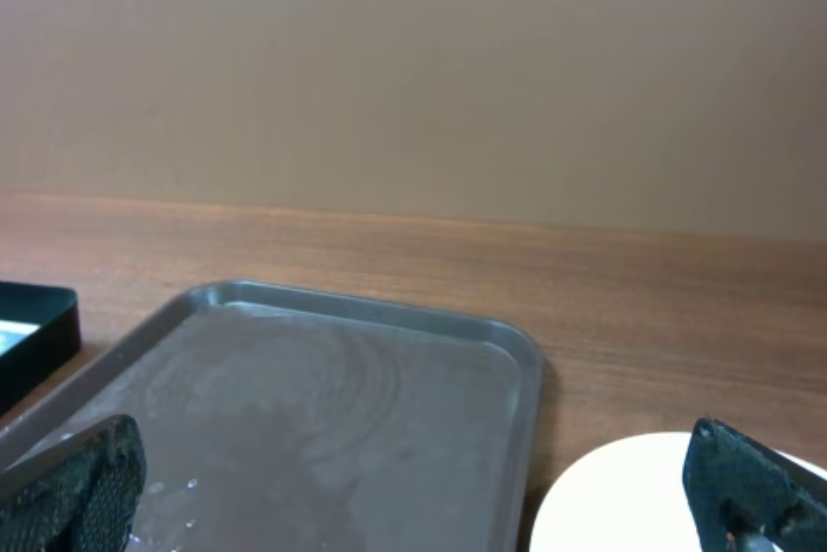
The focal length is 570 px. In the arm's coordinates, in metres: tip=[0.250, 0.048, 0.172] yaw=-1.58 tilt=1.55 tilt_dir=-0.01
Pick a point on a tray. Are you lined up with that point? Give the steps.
Tray: at (333, 410)
Where the gripper would land if lowered straight down: below the image
Offset right in the image ≈ -0.055 m
Offset up in the image ≈ 0.207 m
Image right, in the arm's axes = (cos(yaw), sin(yaw)) = (cos(-1.58), sin(-1.58)) = (-0.009, -1.000)
Image up, in the arm's axes = (-sin(yaw), cos(yaw)) = (1.000, -0.009)
Move = offset right × image right + offset up × image up = -0.055 × (-0.009, -1.000) + 0.207 × (1.000, -0.009) = (0.207, 0.053) m
Goal = tip + move = (0.250, 0.048) + (0.207, 0.053) = (0.457, 0.101) m
Length of the move = √(0.207² + 0.053²) = 0.214 m
Lined up (within 0.02 m)? 0.214 ≥ 0.02, so no
